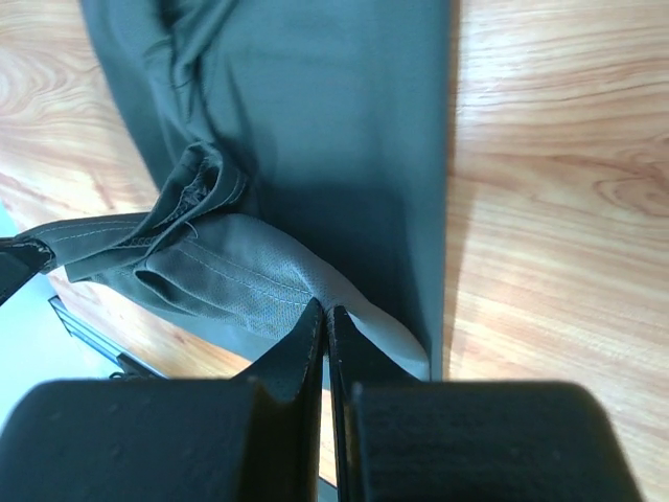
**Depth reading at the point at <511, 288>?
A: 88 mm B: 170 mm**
B: 170 mm

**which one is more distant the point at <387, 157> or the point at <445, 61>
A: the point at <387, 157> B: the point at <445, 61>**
A: the point at <387, 157>

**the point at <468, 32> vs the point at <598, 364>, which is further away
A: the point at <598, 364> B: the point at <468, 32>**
A: the point at <598, 364>

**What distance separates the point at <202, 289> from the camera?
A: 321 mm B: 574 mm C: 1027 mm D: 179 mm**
D: 179 mm

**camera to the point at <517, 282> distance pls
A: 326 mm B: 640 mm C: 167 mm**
C: 167 mm

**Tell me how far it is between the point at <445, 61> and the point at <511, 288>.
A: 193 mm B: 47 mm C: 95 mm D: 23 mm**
C: 95 mm

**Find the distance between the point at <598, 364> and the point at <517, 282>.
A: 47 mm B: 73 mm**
A: 47 mm

